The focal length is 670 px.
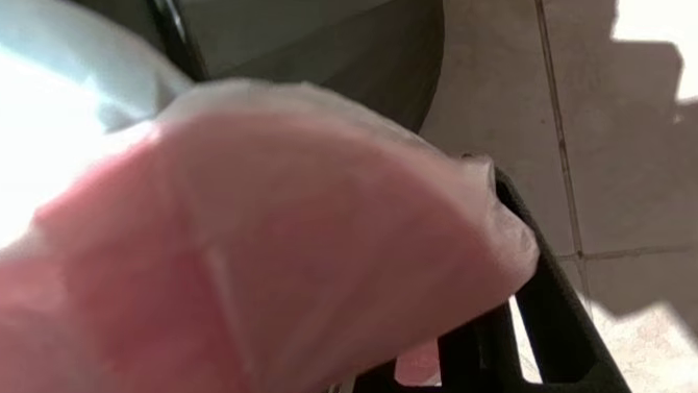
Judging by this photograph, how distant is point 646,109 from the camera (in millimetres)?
289

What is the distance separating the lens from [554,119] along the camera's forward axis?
0.996 feet

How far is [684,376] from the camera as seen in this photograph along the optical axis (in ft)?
1.080

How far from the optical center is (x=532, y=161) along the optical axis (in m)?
0.314

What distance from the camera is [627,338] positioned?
0.331 meters

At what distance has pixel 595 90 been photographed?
0.962ft

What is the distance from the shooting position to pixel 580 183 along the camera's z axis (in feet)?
1.019

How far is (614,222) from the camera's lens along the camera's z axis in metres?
0.312

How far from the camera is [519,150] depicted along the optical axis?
314 millimetres
